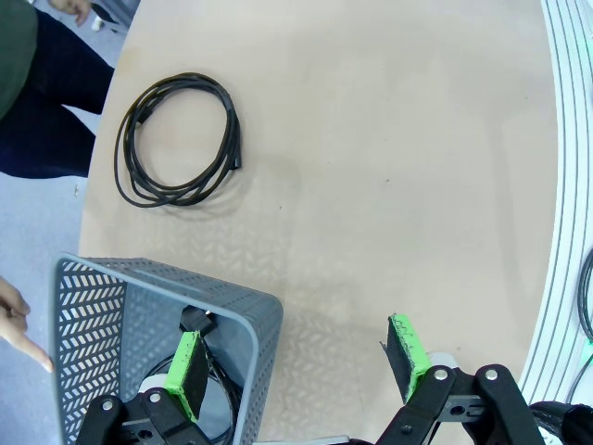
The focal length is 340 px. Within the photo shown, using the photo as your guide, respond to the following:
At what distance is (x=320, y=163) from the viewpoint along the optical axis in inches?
13.81

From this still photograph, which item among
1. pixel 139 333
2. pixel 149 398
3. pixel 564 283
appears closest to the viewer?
pixel 149 398

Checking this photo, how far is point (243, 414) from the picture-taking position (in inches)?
9.07

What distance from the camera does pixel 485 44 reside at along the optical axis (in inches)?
12.53

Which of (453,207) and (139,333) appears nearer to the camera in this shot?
(453,207)

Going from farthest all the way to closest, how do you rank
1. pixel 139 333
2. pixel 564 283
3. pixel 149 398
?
pixel 139 333
pixel 564 283
pixel 149 398

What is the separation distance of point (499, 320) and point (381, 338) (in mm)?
138

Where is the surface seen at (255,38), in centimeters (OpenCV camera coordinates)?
(-5.0, -23.1, 36.6)

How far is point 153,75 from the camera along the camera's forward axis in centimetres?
38.9

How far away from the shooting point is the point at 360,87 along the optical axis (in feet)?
1.13

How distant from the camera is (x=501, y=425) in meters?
0.07

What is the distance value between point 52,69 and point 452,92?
74.0cm

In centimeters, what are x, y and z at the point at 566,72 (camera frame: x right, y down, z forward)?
(35.3, -20.0, 29.8)

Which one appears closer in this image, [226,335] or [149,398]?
[149,398]

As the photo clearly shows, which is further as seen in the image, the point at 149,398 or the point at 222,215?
the point at 222,215

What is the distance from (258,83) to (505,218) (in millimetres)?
317

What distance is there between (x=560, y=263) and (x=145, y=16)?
650 mm

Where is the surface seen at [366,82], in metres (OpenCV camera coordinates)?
(0.078, -0.160, 0.343)

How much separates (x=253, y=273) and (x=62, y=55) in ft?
2.14

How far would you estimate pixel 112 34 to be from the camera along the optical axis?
4.661ft

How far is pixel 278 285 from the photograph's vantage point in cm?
35.6

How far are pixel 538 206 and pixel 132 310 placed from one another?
50.3 centimetres

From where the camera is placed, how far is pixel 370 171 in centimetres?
34.1
